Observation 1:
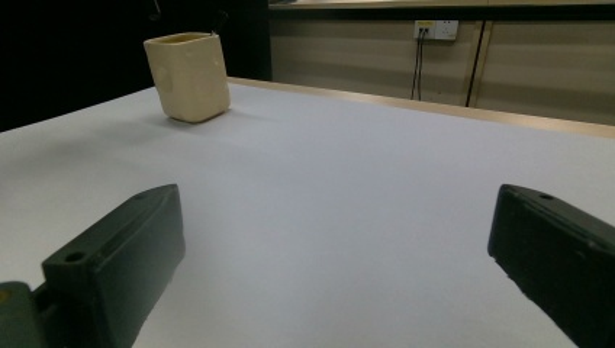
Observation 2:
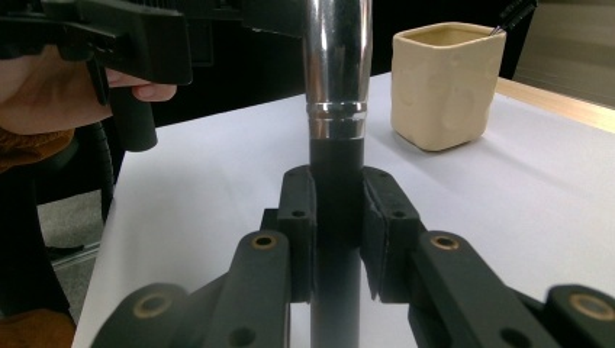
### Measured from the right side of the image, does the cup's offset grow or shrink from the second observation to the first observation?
grow

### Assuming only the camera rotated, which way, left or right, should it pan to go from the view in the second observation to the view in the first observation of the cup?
right

